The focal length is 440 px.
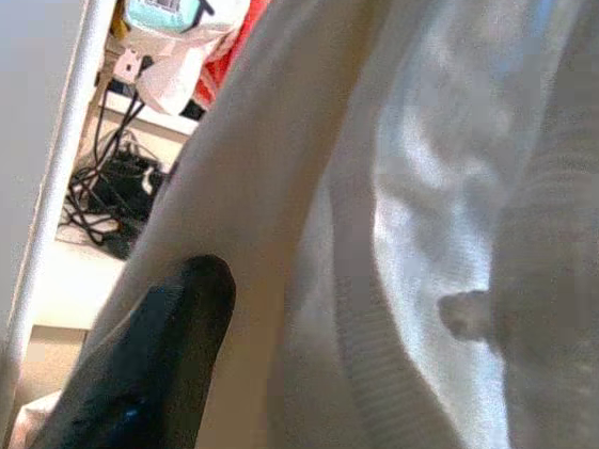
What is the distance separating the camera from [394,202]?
10.0 centimetres

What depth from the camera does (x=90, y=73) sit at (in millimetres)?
206

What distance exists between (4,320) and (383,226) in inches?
8.24

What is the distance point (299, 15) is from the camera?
101 millimetres

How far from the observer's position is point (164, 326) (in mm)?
68

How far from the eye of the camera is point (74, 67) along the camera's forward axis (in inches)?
7.89

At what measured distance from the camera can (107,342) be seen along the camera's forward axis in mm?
66

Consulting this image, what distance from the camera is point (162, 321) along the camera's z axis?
69 mm

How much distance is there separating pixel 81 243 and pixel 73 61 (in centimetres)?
38.2

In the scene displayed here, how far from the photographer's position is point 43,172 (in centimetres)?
20.5

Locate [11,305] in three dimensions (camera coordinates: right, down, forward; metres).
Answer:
(-0.145, 0.041, 0.214)

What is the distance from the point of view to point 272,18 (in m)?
0.102

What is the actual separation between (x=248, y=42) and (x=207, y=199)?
0.130ft

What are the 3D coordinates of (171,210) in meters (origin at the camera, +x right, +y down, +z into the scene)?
(-0.029, -0.003, 0.099)

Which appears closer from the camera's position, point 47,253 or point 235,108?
point 235,108

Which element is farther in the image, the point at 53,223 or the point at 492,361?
the point at 53,223

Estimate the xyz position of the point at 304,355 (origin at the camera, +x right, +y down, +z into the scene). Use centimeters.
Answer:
(0.1, 2.7, 9.0)

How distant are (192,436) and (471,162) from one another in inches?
3.25

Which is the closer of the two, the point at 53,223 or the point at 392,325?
the point at 392,325

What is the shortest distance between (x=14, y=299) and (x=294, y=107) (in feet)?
0.631

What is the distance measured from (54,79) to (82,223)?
1.315ft
